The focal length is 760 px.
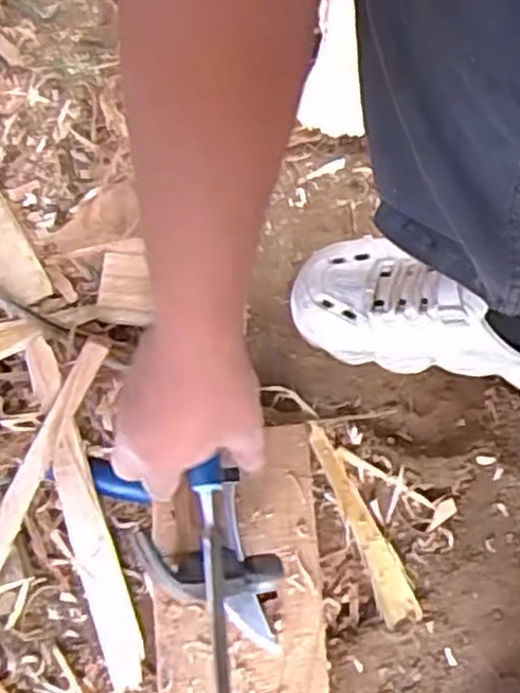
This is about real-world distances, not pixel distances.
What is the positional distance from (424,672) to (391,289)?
29.2cm

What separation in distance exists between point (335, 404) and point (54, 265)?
28.4 cm

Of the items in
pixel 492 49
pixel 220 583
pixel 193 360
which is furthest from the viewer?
pixel 220 583

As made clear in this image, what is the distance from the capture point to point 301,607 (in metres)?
0.545

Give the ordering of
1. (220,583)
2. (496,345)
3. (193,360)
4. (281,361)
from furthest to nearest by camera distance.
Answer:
(281,361) → (496,345) → (220,583) → (193,360)

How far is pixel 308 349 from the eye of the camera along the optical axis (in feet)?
2.134

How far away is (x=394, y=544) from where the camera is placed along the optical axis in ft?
1.982

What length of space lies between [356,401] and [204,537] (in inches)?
8.20

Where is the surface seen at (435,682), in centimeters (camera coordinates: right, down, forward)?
(13.3, 25.4, 58.9)

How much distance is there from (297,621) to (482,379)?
24.5cm

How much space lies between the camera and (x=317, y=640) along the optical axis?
21.25 inches

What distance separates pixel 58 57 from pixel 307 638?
1.941 ft

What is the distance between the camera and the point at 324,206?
0.692 meters

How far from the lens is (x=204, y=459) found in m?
0.473

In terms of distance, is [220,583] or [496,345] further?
[496,345]

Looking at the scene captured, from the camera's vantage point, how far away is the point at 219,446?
0.472m

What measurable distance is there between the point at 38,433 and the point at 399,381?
0.292 metres

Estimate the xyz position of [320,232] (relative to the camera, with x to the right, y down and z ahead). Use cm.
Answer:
(5.5, -10.3, 68.1)

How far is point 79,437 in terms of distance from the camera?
1.976ft

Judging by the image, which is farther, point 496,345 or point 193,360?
point 496,345

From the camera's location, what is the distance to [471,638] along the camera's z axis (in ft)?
1.926

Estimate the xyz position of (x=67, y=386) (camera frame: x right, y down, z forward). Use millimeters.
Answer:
(-150, 30, 599)

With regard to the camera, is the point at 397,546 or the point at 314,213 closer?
the point at 397,546
